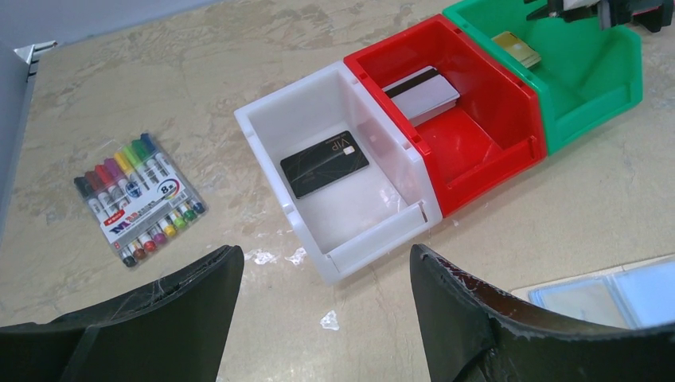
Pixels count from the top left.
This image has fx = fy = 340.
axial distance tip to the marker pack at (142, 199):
165 millimetres
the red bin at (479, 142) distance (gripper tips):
280 millimetres
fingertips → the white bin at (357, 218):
198 millimetres
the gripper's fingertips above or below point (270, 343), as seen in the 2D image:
above
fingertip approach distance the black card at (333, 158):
202 millimetres
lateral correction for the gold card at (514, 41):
right by 217 millimetres
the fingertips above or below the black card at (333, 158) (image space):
below
